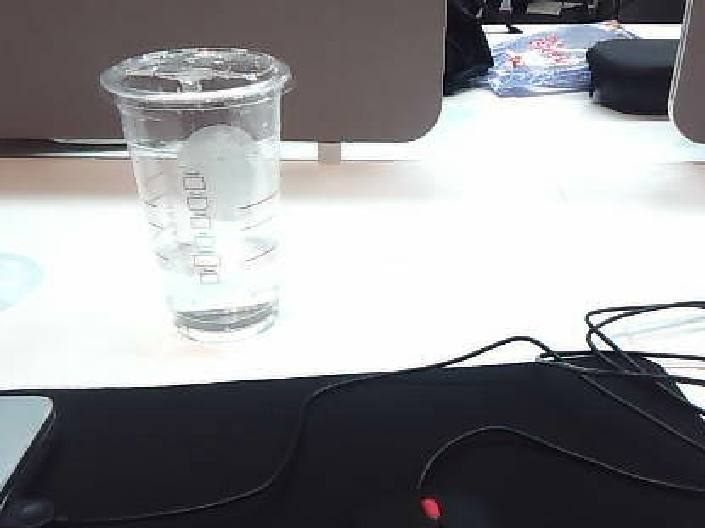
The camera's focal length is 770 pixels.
- Camera-to-pixel (163, 455) range? I need it in centimeters.
- Approximately 34.7 centimeters
- Looking from the camera, how much further away is pixel (473, 138) than pixel (316, 294)? I need it in centimeters.
- Approximately 31.0 centimeters
- Pick the nearer of pixel (456, 362) and pixel (461, 493).
- Pixel (461, 493)
- Depth of pixel (31, 506) from the viewer? I need it in centimeters.
- Approximately 30.2 centimeters
